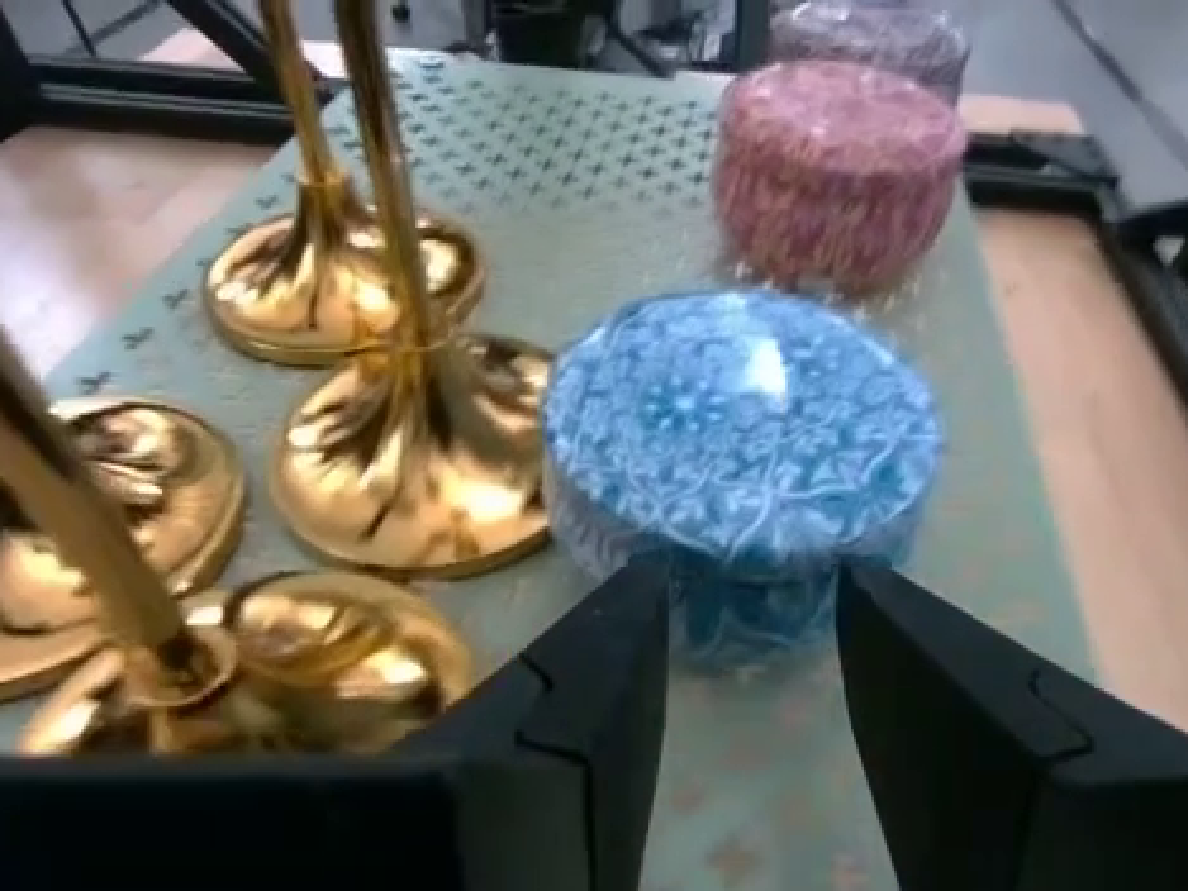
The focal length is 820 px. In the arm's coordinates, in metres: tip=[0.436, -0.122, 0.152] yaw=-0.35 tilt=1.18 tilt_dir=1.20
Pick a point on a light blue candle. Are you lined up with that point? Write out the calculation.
Light blue candle: at (740, 469)
Where the gripper would land if lowered straight down: (764, 589)
Offset right in the picture ≈ -0.002 m
Offset up in the picture ≈ 0.018 m
Picture right, in the arm's axes = (cos(yaw), sin(yaw)) = (cos(-0.35), sin(-0.35)) = (0.939, -0.343)
Picture up, in the arm's axes = (-sin(yaw), cos(yaw)) = (0.343, 0.939)
Move = offset right × picture right + offset up × picture up = -0.002 × (0.939, -0.343) + 0.018 × (0.343, 0.939) = (0.004, 0.018) m
Goal = tip + move = (0.436, -0.122) + (0.004, 0.018) = (0.440, -0.104) m
Distance to move = √(0.004² + 0.018²) = 0.018 m
Lined up (within 0.02 m)? 0.018 < 0.02, so yes
